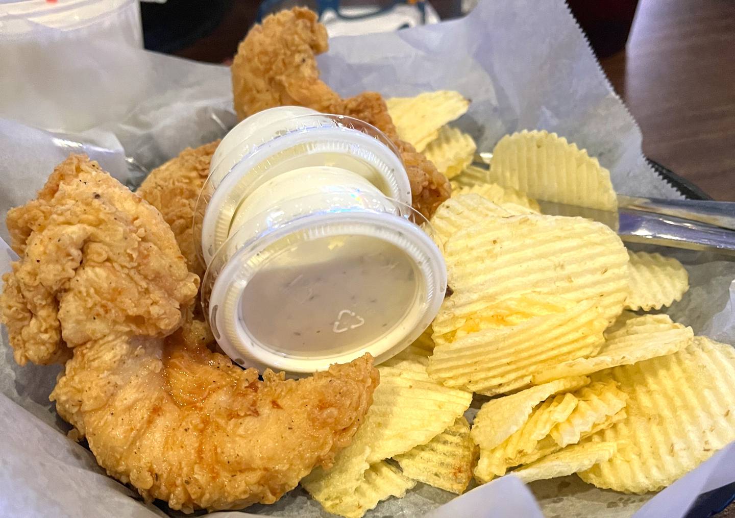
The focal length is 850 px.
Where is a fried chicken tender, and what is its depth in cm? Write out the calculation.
Pixel: (299, 82)
Endpoints: (246, 36), (449, 195)
Apparent span = √((449 - 246)² + (195 - 36)²) = 258 px
Physical span ≈ 9.0 cm
Distance = focal length · physical span / apparent span = 850 · 9.0 / 258 = 29.7 cm
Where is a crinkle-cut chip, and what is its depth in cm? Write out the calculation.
Pixel: (532, 265)
Endpoints: (448, 273), (626, 255)
Apparent span = √((626 - 448)² + (273 - 255)²) = 179 px
Physical span ≈ 5.2 cm
Distance = focal length · physical span / apparent span = 850 · 5.2 / 179 = 24.7 cm
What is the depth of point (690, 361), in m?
0.23
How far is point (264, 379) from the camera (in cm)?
22.6
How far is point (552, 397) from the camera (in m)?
0.23
